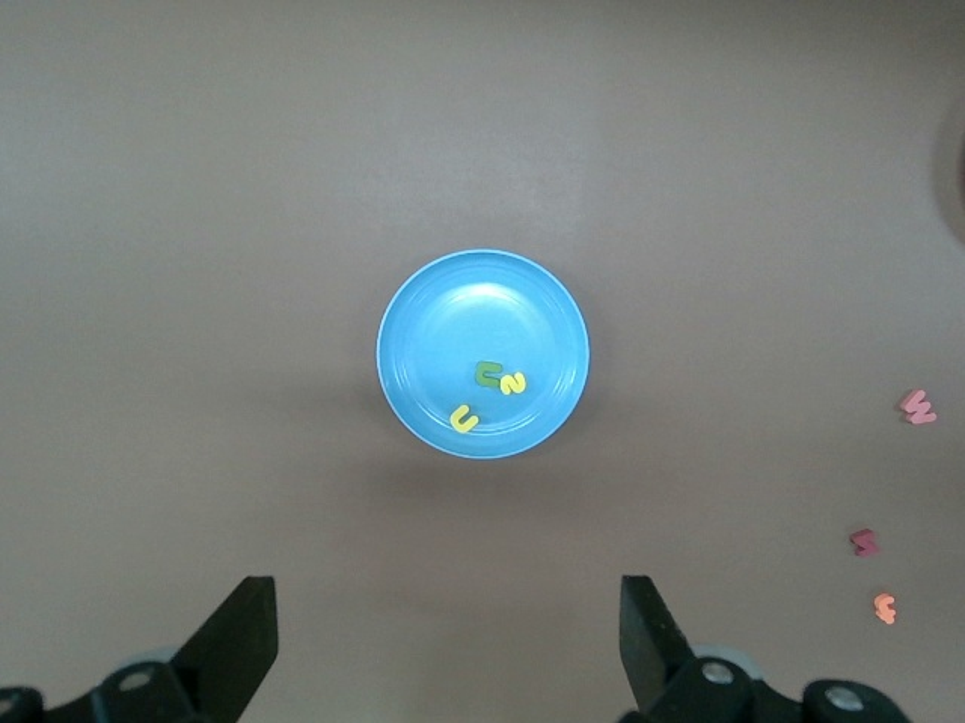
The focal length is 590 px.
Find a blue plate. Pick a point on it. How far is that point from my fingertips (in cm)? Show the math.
Where the fingertips would meet: pixel (450, 588), depth ≈ 16.4 cm
Blue plate: pixel (484, 305), depth ≈ 55.7 cm
Forward = object depth − fingertip depth = 55.7 − 16.4 = 39.3 cm
Right of the fingertips ≈ 0.8 cm
Down from the fingertips ≈ -12.2 cm
Total distance = √(forward² + right² + down²) = √(39.3² + 0.8² + (-12.2)²) = 41.2 cm
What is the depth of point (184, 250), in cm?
55.3
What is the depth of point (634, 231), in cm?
55.2
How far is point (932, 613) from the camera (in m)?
0.617
